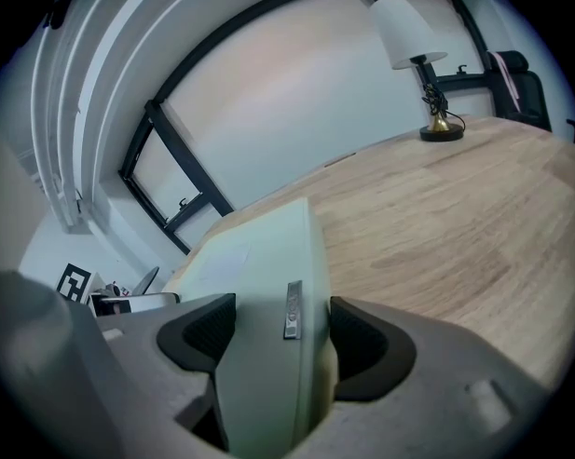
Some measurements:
Operator: The point at <364, 128> — depth?
A. 639 mm
B. 157 mm
C. 316 mm
D. 78 mm
Robot: A. 639 mm
Operator: What distance is there between the point at <238, 331> and the point at <264, 203>?
A. 306 mm
B. 215 mm
C. 436 mm
D. 622 mm
Robot: C. 436 mm
Operator: Estimate the real-world distance between the point at <183, 129> and the point at <373, 132>.
A. 1240 mm
B. 3198 mm
C. 1992 mm
Robot: A. 1240 mm
